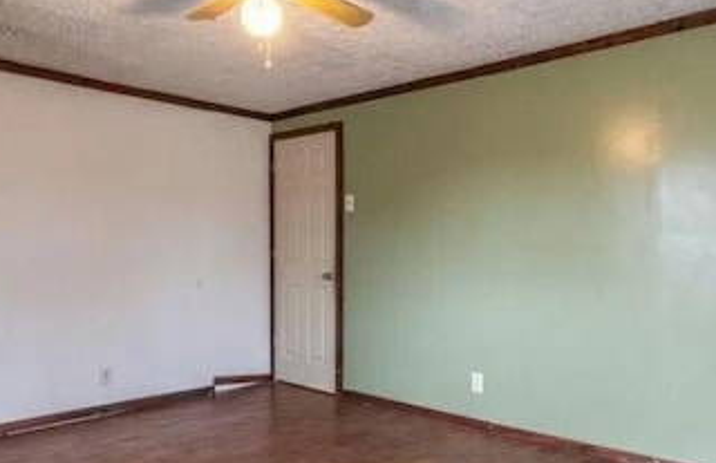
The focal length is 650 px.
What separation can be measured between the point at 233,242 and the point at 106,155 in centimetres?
123

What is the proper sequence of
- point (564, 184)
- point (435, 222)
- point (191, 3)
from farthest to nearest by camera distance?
1. point (435, 222)
2. point (564, 184)
3. point (191, 3)

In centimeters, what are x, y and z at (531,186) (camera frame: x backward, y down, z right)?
(-389, -27, 106)

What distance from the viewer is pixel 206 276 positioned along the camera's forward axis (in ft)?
17.2

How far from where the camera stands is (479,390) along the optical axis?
412cm

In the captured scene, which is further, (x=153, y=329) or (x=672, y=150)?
(x=153, y=329)

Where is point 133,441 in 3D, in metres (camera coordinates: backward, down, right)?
(-3.98, 1.27, -1.34)

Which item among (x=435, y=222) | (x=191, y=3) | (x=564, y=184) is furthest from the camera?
(x=435, y=222)

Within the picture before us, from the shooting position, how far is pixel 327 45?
3750 millimetres

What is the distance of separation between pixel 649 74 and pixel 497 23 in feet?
2.82

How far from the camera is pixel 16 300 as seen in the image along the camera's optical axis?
4.24 meters

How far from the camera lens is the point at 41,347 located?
434 centimetres

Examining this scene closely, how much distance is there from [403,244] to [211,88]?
1800 mm

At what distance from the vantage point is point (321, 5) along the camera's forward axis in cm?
253

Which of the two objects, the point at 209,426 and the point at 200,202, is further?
the point at 200,202

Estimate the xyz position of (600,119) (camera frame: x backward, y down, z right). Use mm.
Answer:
(-3575, -626, 1368)

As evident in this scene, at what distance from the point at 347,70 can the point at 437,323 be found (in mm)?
1789

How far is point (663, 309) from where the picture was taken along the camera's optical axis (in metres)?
3.29

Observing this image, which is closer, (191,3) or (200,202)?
(191,3)

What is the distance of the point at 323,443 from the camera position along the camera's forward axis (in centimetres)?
387

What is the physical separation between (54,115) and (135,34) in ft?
3.82

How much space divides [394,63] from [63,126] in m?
2.26

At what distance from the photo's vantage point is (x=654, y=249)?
11.0 feet
